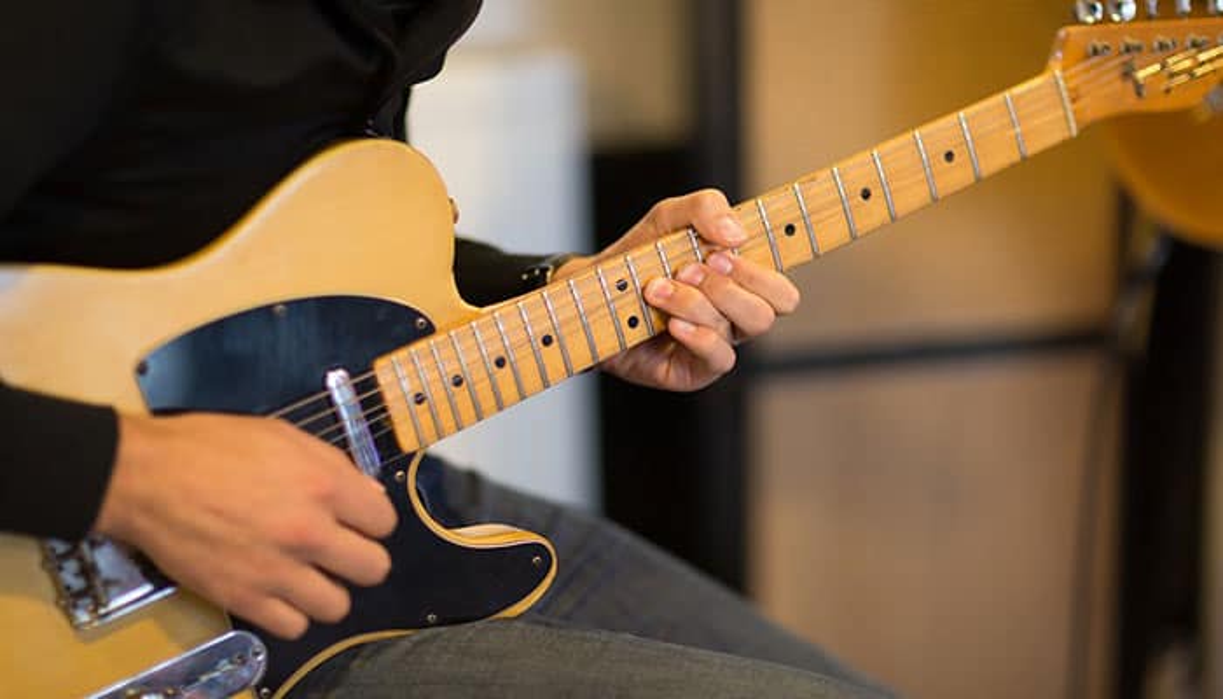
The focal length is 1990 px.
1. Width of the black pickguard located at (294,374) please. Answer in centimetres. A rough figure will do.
21 cm
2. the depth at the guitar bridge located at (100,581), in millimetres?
I'd say 1065 mm.
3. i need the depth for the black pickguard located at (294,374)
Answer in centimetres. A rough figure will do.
The camera is 110 cm from the black pickguard located at (294,374).
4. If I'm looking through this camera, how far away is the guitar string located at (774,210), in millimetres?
Estimated at 1211 mm.
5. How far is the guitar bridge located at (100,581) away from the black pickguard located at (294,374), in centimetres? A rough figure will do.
Roughly 15 cm in a straight line.
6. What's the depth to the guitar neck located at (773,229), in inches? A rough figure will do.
Looks like 48 in.
